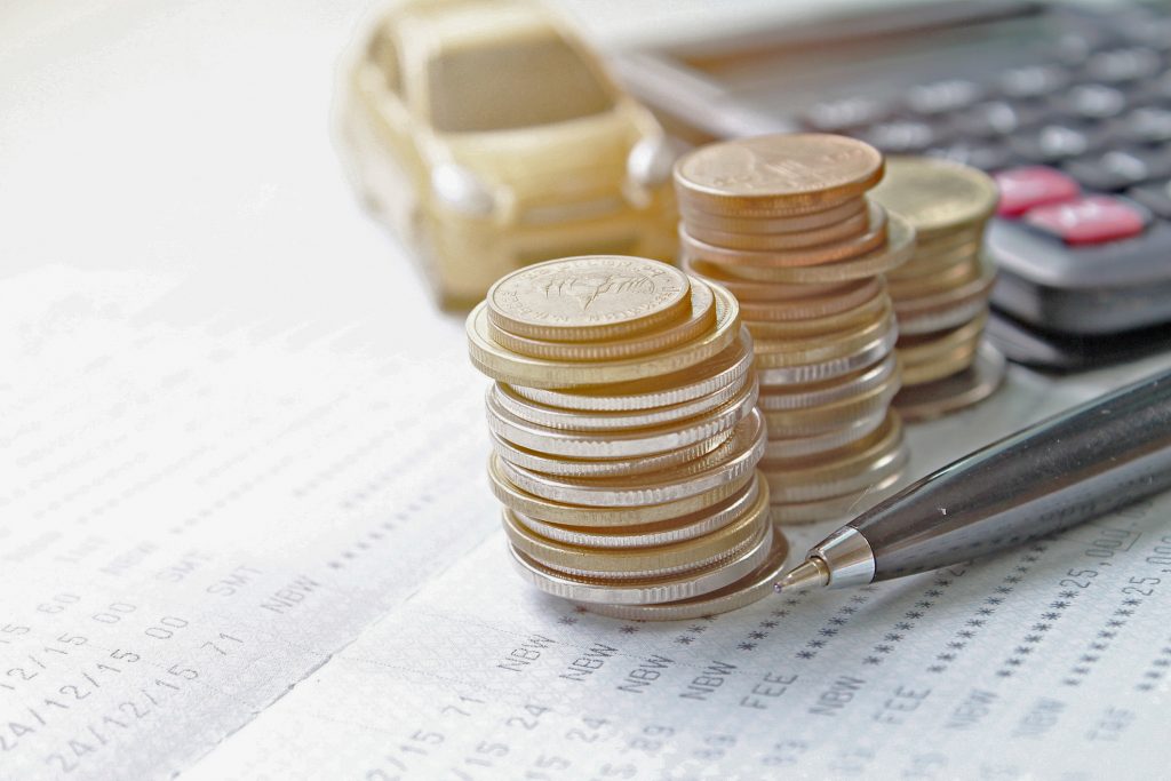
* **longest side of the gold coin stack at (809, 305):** 0.040m
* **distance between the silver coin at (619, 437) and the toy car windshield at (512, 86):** 0.109m
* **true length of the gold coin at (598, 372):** 0.025m
